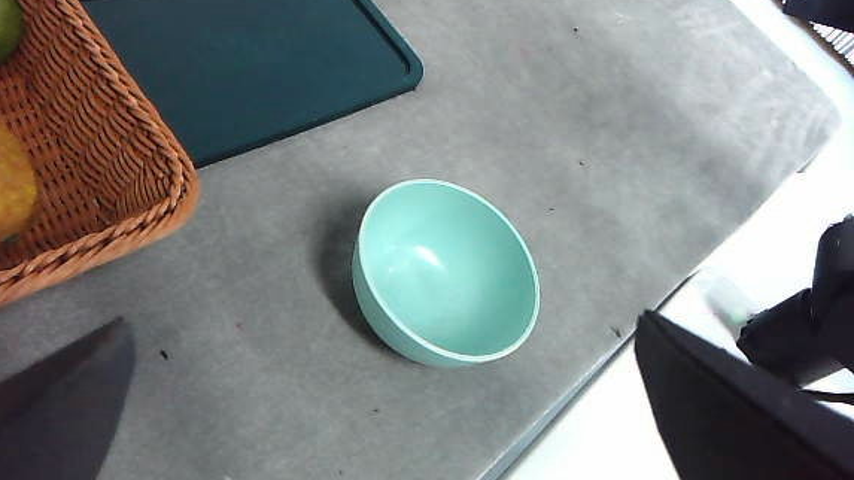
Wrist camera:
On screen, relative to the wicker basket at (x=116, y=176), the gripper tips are lower.
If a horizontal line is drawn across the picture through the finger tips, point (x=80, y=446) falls below it.
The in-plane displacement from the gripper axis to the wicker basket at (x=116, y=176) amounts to 15.0 cm left and 6.3 cm down.
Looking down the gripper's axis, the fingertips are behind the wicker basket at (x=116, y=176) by 24.3 cm.
